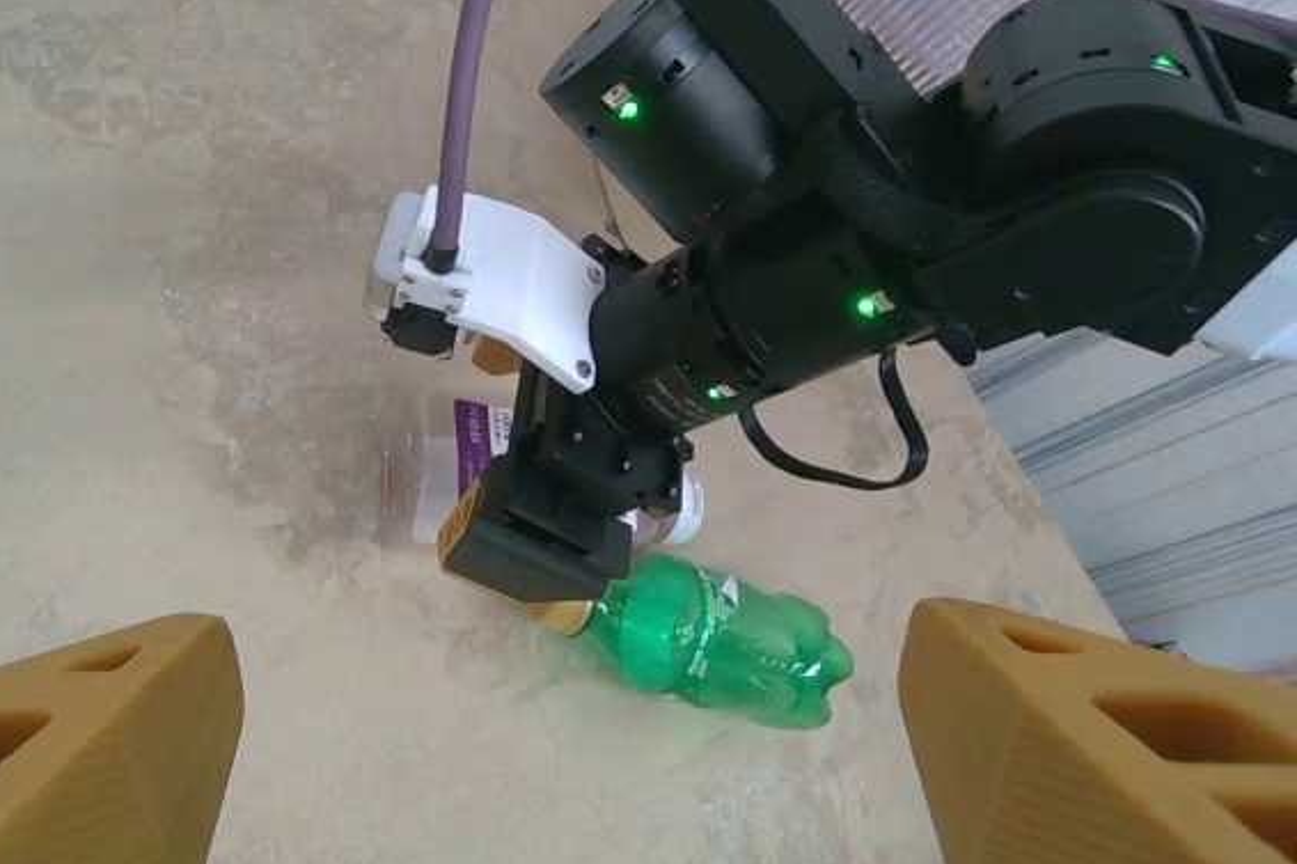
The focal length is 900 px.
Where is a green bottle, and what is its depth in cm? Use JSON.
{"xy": [693, 633], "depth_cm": 38.1}
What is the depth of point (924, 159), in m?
0.228
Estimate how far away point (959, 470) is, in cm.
67.4
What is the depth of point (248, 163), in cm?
44.8
